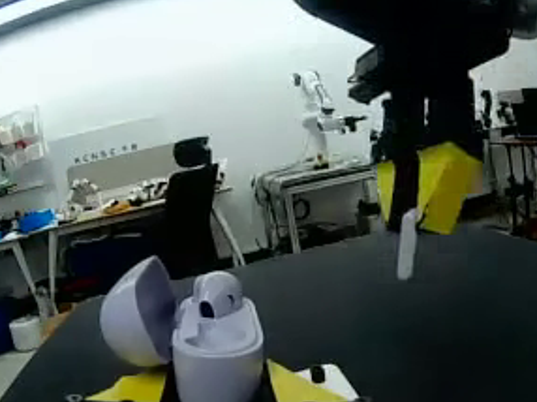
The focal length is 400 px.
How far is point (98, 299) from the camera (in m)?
0.652
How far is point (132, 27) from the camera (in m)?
2.979
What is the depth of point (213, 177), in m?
2.045
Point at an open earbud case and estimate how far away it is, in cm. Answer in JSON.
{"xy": [216, 359], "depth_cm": 9.2}
